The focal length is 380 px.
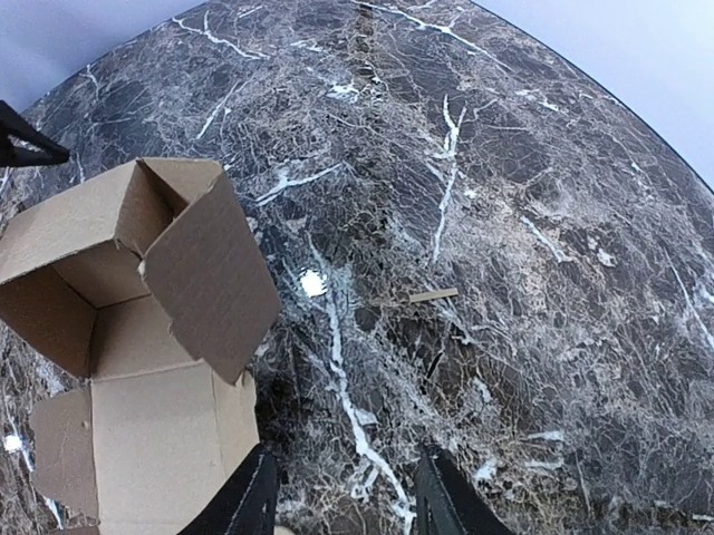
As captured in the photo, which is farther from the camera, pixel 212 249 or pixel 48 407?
pixel 48 407

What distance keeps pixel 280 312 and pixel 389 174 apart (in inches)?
5.06

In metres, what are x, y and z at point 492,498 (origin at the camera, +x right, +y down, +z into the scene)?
(0.079, 0.125, 0.172)

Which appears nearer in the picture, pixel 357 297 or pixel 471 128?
pixel 357 297

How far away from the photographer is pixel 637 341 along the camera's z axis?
19.7 centimetres

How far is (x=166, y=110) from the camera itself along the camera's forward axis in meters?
0.356

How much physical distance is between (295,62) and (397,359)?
318mm

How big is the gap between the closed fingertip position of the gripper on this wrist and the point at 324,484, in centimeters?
11.6

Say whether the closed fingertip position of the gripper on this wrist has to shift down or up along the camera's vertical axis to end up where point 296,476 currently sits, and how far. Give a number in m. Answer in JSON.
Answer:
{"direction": "down", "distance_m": 0.064}

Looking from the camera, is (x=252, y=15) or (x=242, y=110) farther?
(x=252, y=15)

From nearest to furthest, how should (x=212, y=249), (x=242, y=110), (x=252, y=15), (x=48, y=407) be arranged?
(x=212, y=249) → (x=48, y=407) → (x=242, y=110) → (x=252, y=15)

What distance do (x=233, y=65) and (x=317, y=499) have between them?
421mm

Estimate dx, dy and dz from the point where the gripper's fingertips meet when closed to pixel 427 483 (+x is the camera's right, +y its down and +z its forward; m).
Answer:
(0.019, 0.001, -0.012)

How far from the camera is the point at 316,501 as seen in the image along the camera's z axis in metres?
0.183

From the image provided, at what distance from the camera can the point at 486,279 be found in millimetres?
231

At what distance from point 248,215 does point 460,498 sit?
245 mm

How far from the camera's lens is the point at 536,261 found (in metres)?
0.232

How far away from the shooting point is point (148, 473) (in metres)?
0.195

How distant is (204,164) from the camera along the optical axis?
0.160 m

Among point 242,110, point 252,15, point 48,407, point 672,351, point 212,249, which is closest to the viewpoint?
point 212,249

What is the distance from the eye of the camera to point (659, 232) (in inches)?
8.99

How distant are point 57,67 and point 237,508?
720 millimetres

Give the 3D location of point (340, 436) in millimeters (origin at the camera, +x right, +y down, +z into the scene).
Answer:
(-3, 93, 199)

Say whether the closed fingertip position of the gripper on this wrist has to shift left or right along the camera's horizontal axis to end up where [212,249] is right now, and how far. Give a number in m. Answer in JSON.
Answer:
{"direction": "left", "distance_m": 0.059}

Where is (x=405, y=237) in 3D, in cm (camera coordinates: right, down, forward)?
(3.9, -2.0, 25.1)

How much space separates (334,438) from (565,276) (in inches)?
6.98

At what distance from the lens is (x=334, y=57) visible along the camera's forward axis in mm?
359
